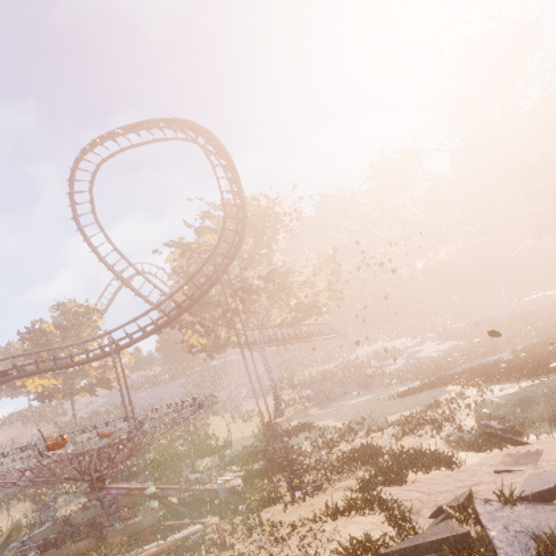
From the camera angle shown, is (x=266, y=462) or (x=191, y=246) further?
(x=191, y=246)

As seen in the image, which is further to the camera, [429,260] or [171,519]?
[429,260]

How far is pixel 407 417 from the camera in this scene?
59.1ft

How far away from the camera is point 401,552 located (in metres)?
7.38

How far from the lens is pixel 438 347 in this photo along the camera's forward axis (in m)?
47.2

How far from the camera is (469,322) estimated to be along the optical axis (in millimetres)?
53555

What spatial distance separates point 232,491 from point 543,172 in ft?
181

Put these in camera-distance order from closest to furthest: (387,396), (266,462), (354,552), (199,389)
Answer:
1. (354,552)
2. (266,462)
3. (387,396)
4. (199,389)

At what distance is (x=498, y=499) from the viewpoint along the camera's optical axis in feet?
27.2

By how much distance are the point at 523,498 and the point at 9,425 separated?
72.0 m

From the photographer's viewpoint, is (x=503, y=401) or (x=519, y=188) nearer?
(x=503, y=401)

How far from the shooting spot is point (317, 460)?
17.8m

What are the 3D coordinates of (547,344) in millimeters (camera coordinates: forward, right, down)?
(29433, 18947, 4828)

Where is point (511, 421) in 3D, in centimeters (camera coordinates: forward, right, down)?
(1512, 857, 533)

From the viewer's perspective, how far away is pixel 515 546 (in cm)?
669

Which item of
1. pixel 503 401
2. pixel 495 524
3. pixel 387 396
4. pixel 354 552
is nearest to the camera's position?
pixel 495 524

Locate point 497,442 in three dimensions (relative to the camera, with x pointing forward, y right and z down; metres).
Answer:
(13.12, 7.01, 5.32)

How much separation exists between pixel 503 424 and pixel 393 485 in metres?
5.39

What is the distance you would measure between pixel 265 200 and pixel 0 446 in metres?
46.7

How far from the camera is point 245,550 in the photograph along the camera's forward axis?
980cm

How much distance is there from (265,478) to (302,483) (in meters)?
3.35

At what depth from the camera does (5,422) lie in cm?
6231

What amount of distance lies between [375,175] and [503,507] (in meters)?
61.8
